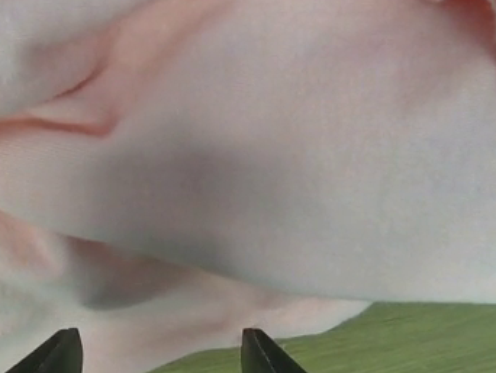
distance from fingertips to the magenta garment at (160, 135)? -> Roughly 5.4 cm.
